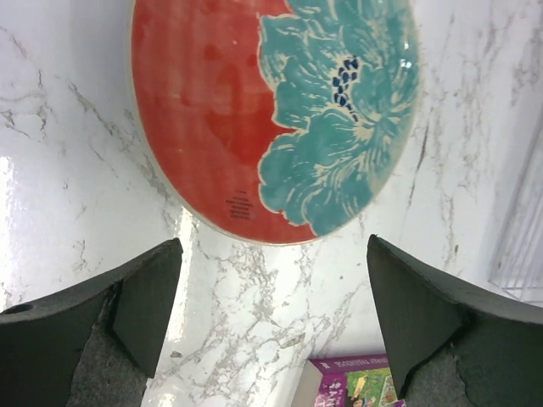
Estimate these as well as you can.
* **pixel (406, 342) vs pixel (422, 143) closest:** pixel (406, 342)
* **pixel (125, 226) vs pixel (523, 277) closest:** pixel (125, 226)
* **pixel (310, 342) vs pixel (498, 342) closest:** pixel (498, 342)
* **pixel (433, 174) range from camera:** 346 mm
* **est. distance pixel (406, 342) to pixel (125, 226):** 168 mm
